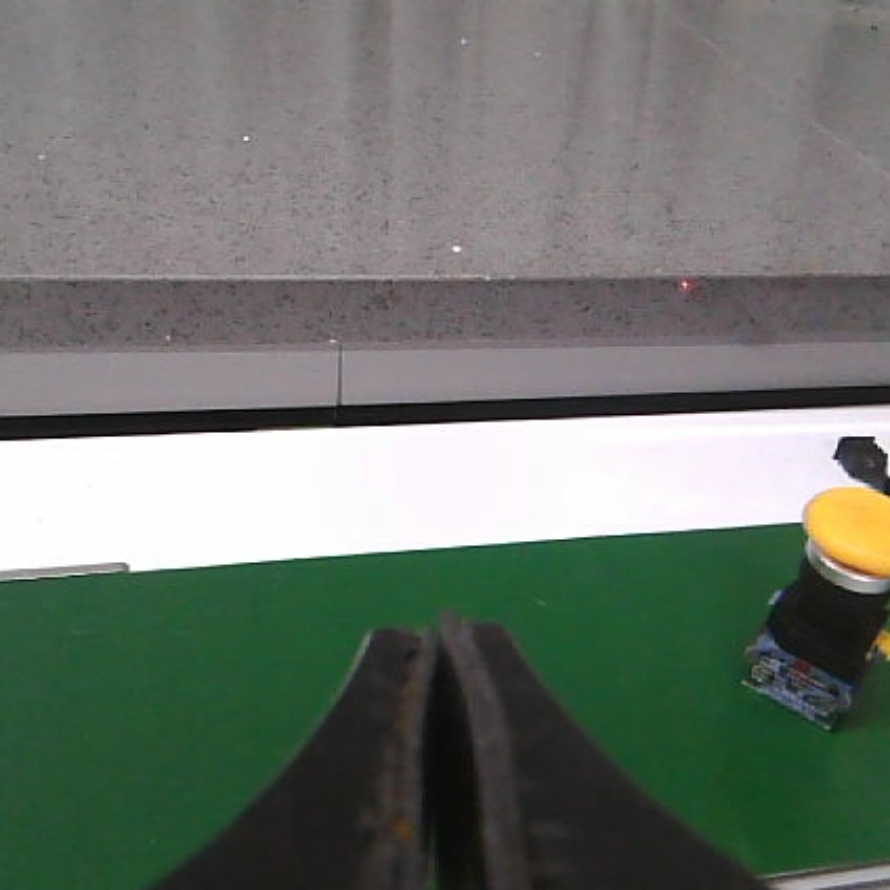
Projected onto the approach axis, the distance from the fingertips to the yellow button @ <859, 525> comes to 20.3 centimeters.
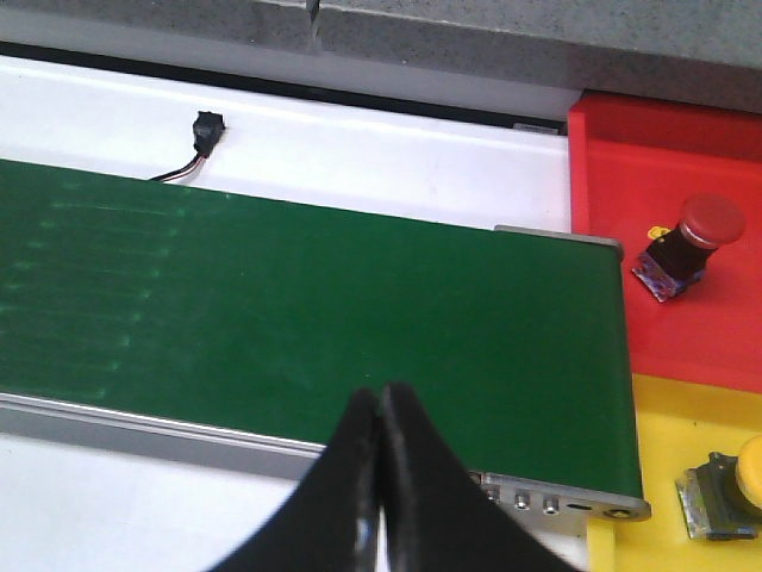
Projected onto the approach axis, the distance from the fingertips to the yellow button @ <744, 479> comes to 14.5 centimeters.
